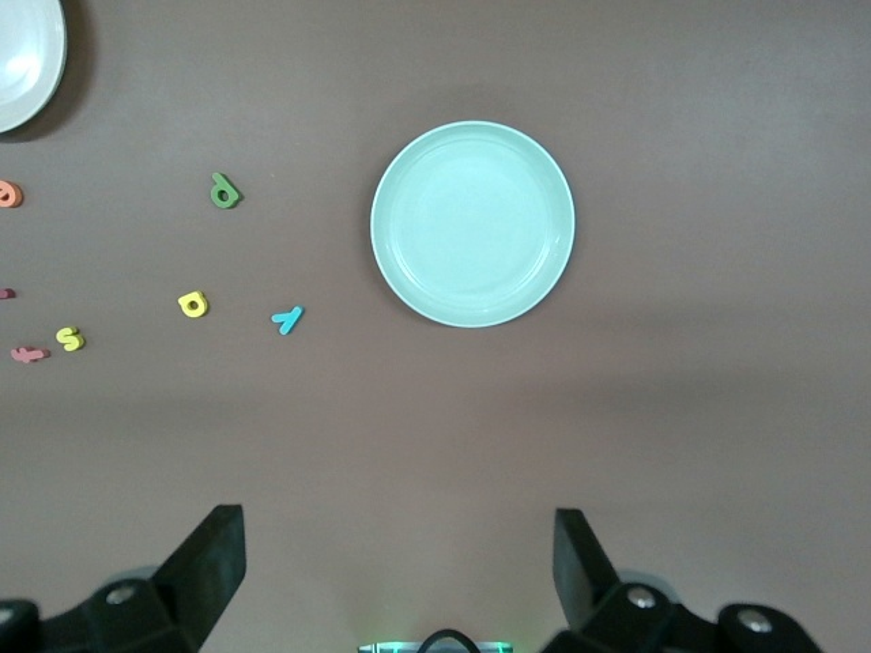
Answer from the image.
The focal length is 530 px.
Find the left/right offset of the blue plate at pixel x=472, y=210 relative to the tips of the gripper. [inches] Round it.
right by 2
To center the gripper's aim on the blue plate, which vertical direction in the camera picture?
up
